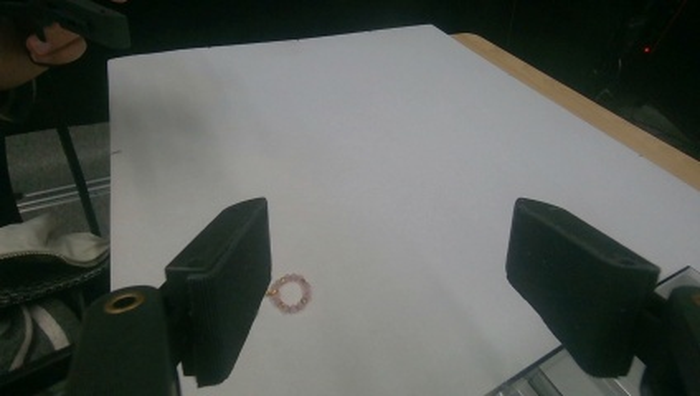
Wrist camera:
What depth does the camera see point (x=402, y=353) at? 21.4 centimetres
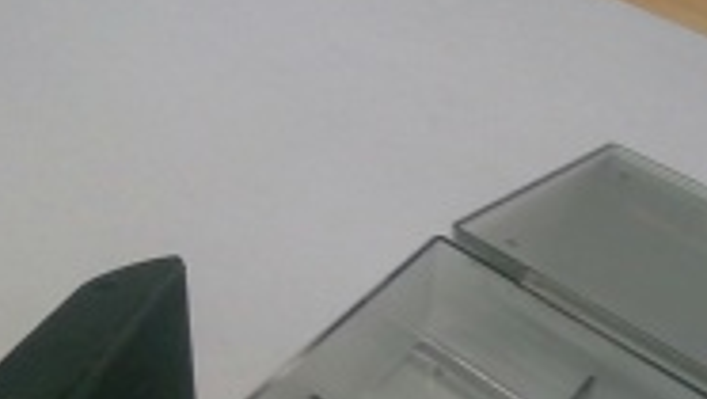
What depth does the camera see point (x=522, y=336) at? 25.8 centimetres
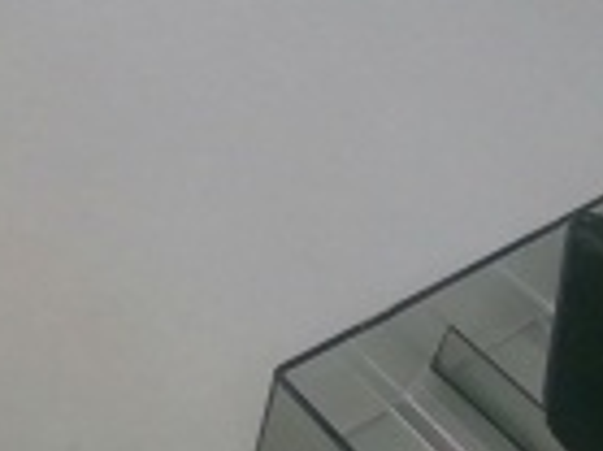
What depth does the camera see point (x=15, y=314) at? 24.5 centimetres
